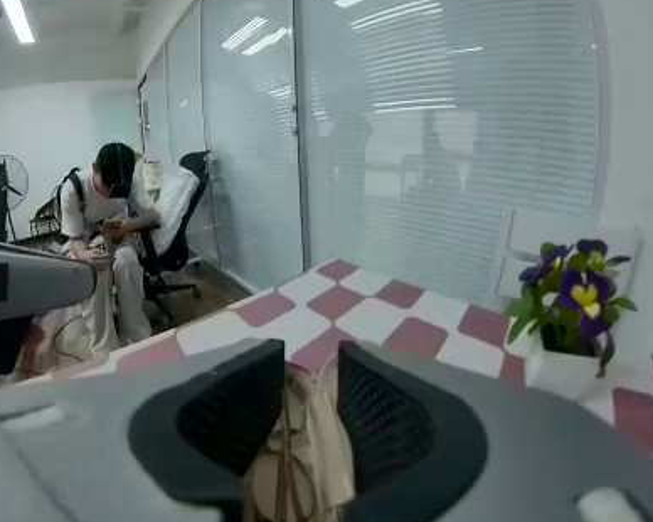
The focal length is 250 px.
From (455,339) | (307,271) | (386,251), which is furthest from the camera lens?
(386,251)

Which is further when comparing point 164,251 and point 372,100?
point 164,251

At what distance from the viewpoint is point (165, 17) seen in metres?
1.693

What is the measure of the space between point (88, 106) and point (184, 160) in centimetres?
349.5

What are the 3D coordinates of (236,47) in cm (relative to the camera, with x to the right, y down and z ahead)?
(-53.7, -126.1, 114.9)

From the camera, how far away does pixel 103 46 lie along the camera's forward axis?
243.9 centimetres

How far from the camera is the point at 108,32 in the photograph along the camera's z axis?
2380mm

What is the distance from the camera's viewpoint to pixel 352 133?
34.81 inches

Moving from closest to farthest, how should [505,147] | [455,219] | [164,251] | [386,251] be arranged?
1. [505,147]
2. [455,219]
3. [386,251]
4. [164,251]

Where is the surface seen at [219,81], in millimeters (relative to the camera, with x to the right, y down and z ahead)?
(-722, -1193, 1370)

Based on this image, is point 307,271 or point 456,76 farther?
point 456,76

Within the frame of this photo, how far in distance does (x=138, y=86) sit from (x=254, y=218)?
13.534 ft

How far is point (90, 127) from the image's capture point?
288.8cm

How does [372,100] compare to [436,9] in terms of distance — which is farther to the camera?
[372,100]

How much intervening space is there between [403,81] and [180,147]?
234.1cm

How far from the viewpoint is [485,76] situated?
1.719 feet

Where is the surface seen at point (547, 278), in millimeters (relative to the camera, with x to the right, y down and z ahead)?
(200, 23, 194)

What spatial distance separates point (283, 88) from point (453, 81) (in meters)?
0.785

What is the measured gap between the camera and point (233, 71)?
4.066 feet

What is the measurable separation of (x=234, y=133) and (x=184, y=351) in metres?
1.502

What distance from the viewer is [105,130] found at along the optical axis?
3.090m

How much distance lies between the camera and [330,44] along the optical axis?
2.584ft

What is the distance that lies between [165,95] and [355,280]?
123.81 inches
